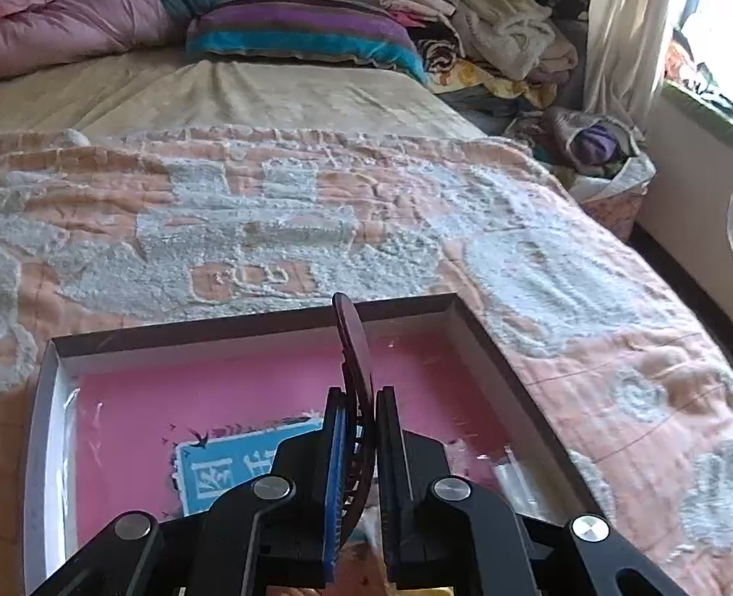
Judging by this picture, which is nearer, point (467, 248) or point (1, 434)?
point (1, 434)

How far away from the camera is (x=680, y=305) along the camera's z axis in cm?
47.4

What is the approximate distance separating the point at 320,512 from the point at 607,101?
188.7cm

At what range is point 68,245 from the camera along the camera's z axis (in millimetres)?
343

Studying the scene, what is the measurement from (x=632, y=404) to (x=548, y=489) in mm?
151

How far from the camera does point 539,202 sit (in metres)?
0.601

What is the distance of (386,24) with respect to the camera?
102.3 cm

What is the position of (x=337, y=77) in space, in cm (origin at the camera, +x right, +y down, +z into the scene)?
(-6.3, -49.2, 91.2)

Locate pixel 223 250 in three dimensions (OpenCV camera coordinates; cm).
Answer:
(-12.8, -4.2, 38.6)

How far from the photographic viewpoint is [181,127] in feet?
1.848

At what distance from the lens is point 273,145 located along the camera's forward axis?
572 millimetres

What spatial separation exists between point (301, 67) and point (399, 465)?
1044 mm

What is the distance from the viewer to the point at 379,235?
450 millimetres

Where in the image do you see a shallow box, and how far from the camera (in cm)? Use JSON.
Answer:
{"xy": [476, 334], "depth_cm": 32.3}

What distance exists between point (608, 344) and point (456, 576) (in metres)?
0.389

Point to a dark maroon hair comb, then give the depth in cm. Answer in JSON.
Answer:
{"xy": [353, 342], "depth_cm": 12.3}

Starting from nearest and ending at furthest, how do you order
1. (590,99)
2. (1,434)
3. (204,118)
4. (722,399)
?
(1,434) < (722,399) < (204,118) < (590,99)

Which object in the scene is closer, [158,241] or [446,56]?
[158,241]

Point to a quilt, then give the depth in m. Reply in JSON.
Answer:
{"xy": [71, 16], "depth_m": 0.749}

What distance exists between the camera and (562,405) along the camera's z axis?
31.9cm
